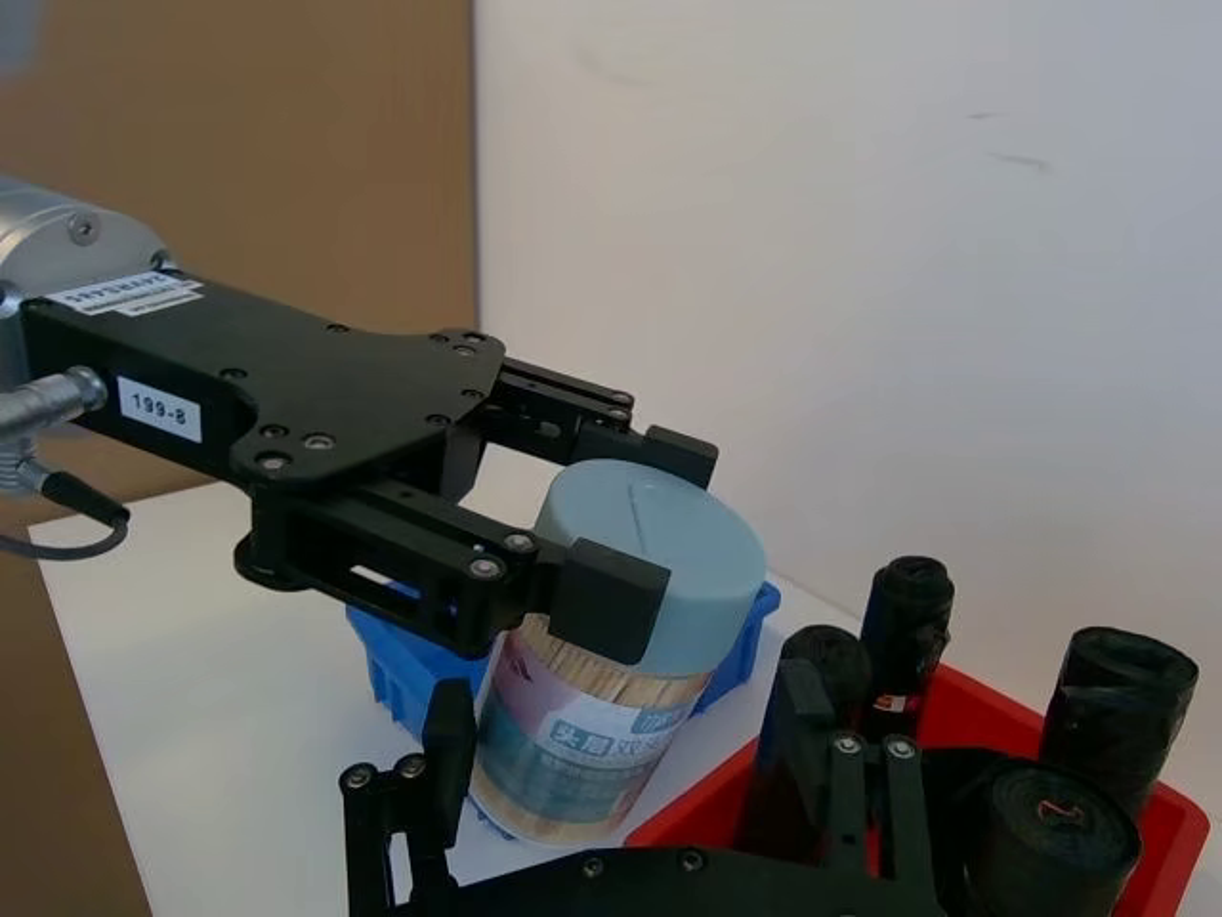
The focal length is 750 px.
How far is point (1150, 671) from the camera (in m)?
0.311
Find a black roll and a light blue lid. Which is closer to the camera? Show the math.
Black roll: pixel (1121, 696), depth ~ 30.6 cm
Light blue lid: pixel (631, 507), depth ~ 15.7 cm
Depths: 15.7 < 30.6
Closer to the camera: light blue lid
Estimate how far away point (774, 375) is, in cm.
61.2
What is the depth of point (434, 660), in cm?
52.6
